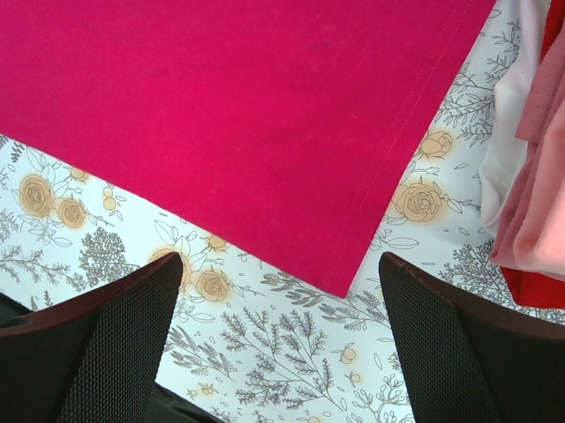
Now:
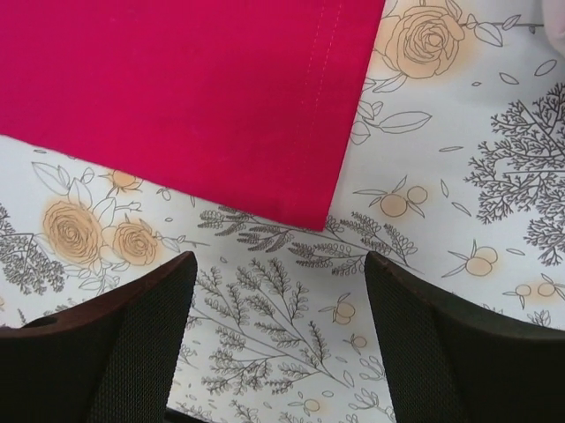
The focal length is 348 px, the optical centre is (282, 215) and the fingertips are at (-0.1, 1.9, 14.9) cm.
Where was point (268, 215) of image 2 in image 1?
[310, 283]
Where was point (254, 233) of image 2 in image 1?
[298, 293]
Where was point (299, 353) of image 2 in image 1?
[312, 380]
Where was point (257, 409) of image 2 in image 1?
[272, 419]
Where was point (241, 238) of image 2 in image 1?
[288, 295]
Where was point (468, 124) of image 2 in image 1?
[439, 251]
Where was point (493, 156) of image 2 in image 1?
[452, 272]
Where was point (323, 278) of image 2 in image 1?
[338, 330]
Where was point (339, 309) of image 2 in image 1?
[345, 353]
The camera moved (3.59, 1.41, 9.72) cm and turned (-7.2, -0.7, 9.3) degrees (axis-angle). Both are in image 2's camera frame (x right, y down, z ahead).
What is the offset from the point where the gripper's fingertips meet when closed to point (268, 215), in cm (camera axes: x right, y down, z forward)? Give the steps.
In image 1: (310, 283)
Lens distortion: small
With the camera's turn undone = (310, 283) rotated by (7.2, 0.7, -9.3) degrees = (321, 233)
Disparity in x = 321 - 268 = 53 px
Pixels from centre = 321 - 282 = 39 px
Depth = (focal length * move right - pixels from centre * move ahead) / disparity = (348 * 3.59 - 39 * 9.72) / 53 = (1249.32 - 379.08) / 53 = 870.24 / 53 = 16.4 cm
Right of the camera = (x - centre x) * depth / focal length = (268 - 282) * 16.4 / 348 = -0.7 cm
Down from the camera = (y - centre y) * depth / focal length = (215 - 215) * 16.4 / 348 = 0.0 cm
From the fingertips = (right, down, depth) - fingertips = (-0.7, 0.0, 16.4) - (-0.1, 1.9, 14.9) = (-0.6, -1.9, 1.5) cm
Between the fingers? no
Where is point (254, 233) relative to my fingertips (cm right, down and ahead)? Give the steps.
In image 1: (298, 293)
Lens distortion: small
With the camera's turn undone = (298, 293) rotated by (7.2, 0.7, -9.3) degrees = (311, 244)
Disparity in x = 311 - 254 = 57 px
Pixels from centre = 311 - 282 = 29 px
Depth = (focal length * move right - pixels from centre * move ahead) / disparity = (348 * 3.59 - 29 * 9.72) / 57 = (1249.32 - 281.88) / 57 = 967.44 / 57 = 17.0 cm
Right of the camera = (x - centre x) * depth / focal length = (254 - 282) * 17.0 / 348 = -1.4 cm
Down from the camera = (y - centre y) * depth / focal length = (233 - 215) * 17.0 / 348 = 0.9 cm
From the fingertips = (right, down, depth) - fingertips = (-1.4, 0.9, 17.0) - (-0.1, 1.9, 14.9) = (-1.3, -1.0, 2.1) cm
Between the fingers? no
